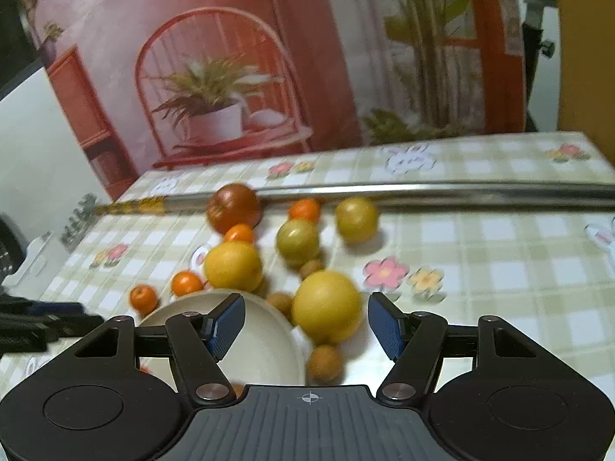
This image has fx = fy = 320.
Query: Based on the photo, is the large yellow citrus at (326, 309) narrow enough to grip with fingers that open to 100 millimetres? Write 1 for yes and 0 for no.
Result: 1
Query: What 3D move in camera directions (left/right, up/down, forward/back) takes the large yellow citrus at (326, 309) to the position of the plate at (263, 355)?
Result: 51 millimetres to the left / 47 millimetres down / 22 millimetres forward
